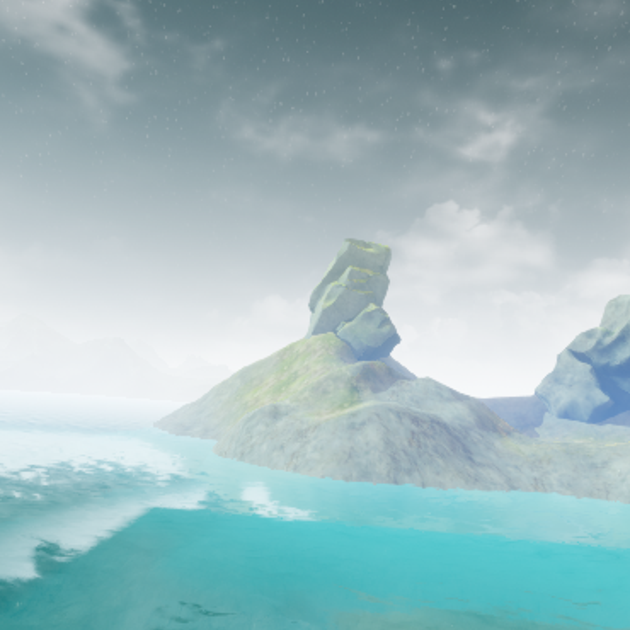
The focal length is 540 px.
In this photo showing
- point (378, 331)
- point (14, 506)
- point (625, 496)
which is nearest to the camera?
point (625, 496)

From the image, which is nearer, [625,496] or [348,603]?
[348,603]

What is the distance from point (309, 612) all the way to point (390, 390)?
22.1 m

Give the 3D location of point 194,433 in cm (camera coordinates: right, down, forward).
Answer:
(-1283, 1231, 5719)

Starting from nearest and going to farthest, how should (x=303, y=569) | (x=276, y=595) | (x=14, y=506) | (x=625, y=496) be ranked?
1. (x=276, y=595)
2. (x=303, y=569)
3. (x=625, y=496)
4. (x=14, y=506)

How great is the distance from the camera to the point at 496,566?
27.0m

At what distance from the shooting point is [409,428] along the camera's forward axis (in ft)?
122

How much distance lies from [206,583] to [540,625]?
14.3 m

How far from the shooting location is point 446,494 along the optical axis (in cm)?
3325

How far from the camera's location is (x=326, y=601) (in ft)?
84.7

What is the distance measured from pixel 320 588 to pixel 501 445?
19300 mm

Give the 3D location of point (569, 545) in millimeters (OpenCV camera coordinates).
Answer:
(12351, 11284, 29225)

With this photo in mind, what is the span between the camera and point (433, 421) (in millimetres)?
39510

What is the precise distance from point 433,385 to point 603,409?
77.6 feet

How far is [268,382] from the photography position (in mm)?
61248

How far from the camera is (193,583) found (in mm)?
25604

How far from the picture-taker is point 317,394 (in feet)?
146

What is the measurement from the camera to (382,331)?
64334 millimetres

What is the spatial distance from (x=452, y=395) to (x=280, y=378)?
67.6 feet

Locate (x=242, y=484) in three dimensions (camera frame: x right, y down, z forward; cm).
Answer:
(-487, 1088, 3589)

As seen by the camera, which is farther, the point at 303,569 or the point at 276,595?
the point at 303,569

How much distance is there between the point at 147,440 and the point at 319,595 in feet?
116

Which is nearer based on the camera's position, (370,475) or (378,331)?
(370,475)
